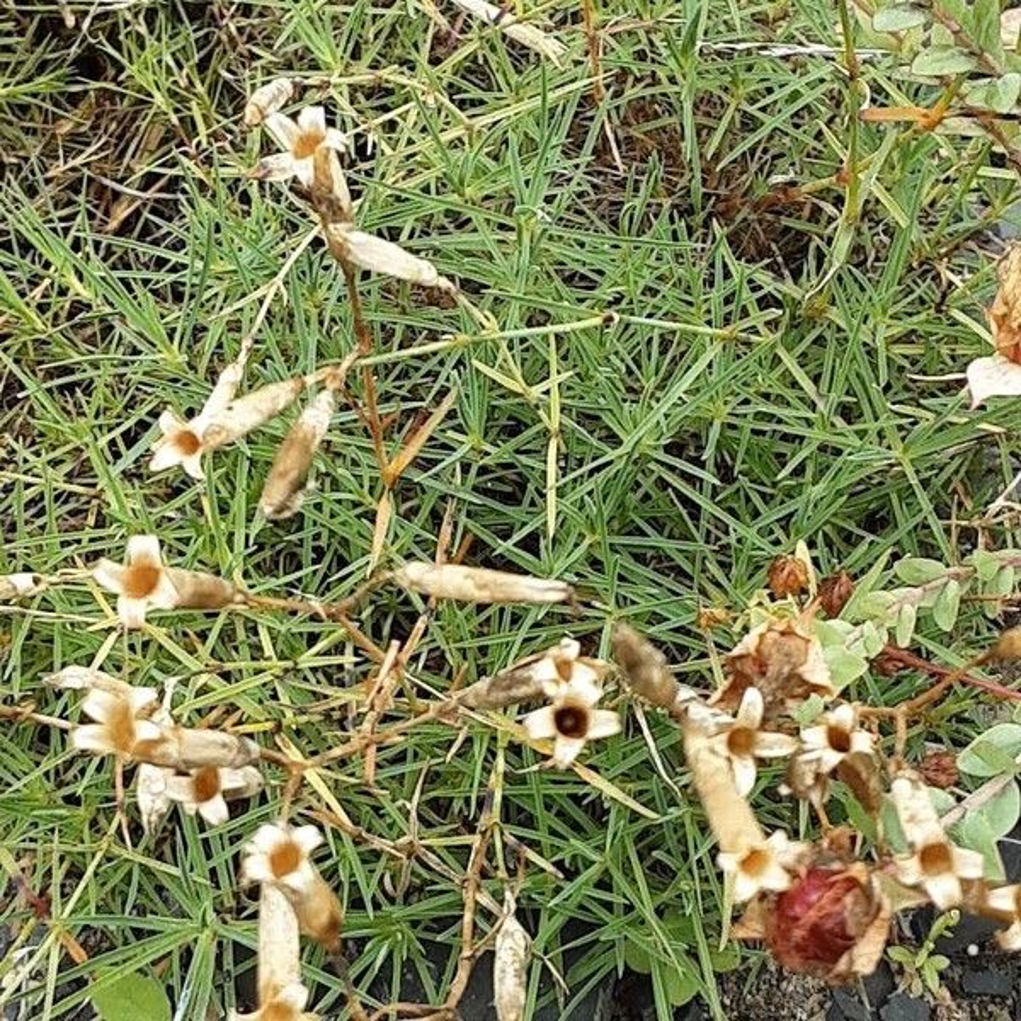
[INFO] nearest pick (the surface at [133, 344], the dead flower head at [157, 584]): the dead flower head at [157, 584]
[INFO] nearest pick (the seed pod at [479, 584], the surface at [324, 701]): the seed pod at [479, 584]
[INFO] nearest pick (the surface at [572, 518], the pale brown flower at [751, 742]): the pale brown flower at [751, 742]
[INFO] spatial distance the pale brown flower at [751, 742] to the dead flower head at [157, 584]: 0.082 meters
